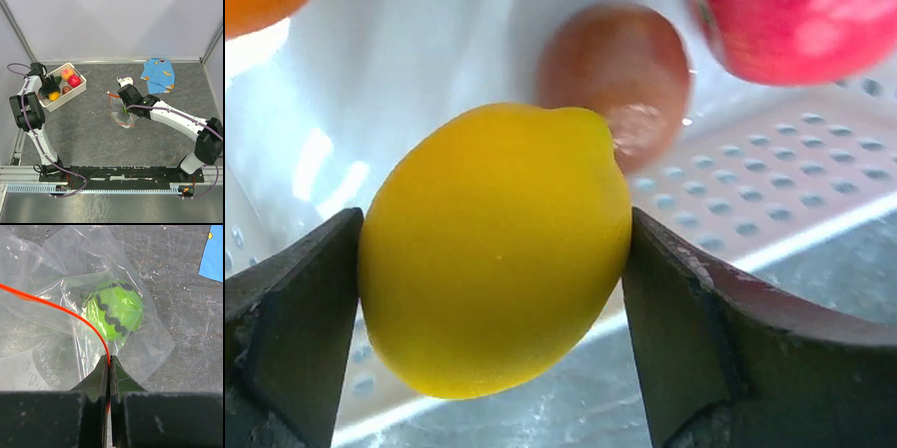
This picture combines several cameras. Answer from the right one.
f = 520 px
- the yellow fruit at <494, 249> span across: 6.4 cm.
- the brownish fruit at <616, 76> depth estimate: 18.1 cm.
